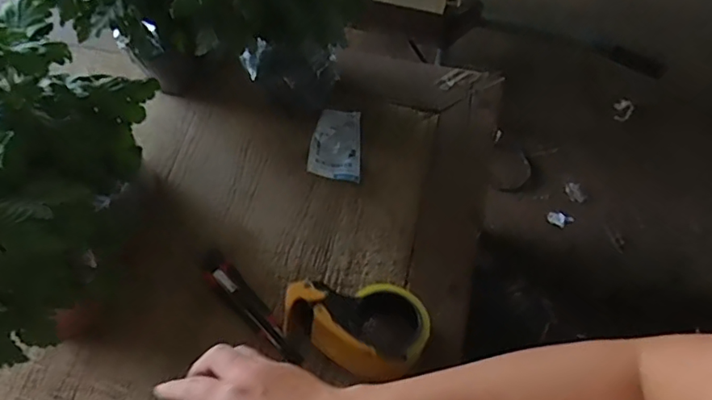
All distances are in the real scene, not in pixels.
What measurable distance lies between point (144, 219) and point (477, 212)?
46.8 centimetres

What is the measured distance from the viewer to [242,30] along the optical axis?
0.609 metres

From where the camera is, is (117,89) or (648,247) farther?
(648,247)

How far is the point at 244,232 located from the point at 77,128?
0.275 m

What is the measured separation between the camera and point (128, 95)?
2.078 ft

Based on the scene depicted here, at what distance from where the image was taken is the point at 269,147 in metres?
0.818

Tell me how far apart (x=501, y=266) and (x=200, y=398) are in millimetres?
1112

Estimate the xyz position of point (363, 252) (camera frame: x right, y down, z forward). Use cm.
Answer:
(1.1, 7.2, 75.9)

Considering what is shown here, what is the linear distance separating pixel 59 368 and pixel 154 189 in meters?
0.261

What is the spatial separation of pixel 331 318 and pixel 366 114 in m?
0.332

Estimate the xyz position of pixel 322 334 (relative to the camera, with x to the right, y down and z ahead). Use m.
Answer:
(-0.040, 0.161, 0.656)

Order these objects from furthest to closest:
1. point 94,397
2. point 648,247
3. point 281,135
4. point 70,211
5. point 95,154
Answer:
point 648,247 > point 281,135 > point 94,397 > point 95,154 > point 70,211

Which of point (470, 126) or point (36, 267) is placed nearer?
point (36, 267)

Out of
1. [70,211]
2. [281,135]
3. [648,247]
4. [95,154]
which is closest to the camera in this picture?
[70,211]

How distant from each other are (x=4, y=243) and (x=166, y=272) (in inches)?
10.57

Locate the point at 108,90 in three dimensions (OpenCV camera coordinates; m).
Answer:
(-0.281, -0.124, 0.623)

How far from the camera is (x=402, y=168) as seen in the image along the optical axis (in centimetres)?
80.3

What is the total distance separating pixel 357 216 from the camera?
0.778m

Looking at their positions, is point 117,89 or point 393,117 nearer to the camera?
point 117,89

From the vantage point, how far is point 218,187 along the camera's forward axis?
801 mm

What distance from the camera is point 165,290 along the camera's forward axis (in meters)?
0.718

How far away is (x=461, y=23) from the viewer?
1.179 meters

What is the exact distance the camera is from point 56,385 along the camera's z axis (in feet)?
2.298
